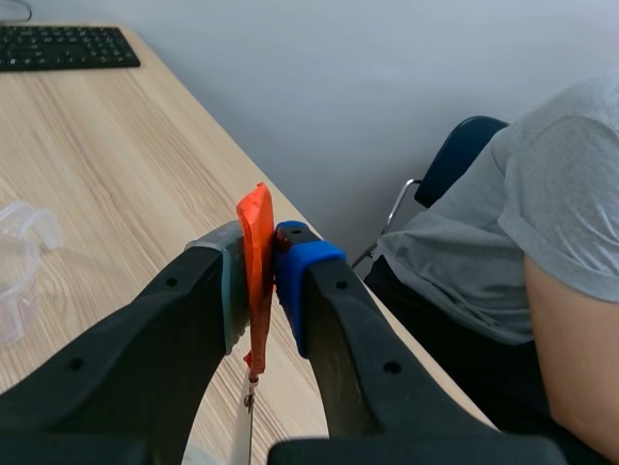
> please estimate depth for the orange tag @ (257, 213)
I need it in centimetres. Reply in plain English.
The estimated depth of the orange tag @ (257, 213) from the camera is 10.9 centimetres.
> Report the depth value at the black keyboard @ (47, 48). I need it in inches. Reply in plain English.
The distance from the camera to the black keyboard @ (47, 48) is 25.7 inches.
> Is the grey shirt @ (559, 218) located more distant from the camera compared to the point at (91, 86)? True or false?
False.
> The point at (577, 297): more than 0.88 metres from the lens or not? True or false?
False.
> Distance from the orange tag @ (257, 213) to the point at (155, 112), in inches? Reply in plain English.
The point at (155, 112) and the orange tag @ (257, 213) are 24.3 inches apart.
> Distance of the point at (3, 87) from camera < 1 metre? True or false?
True.
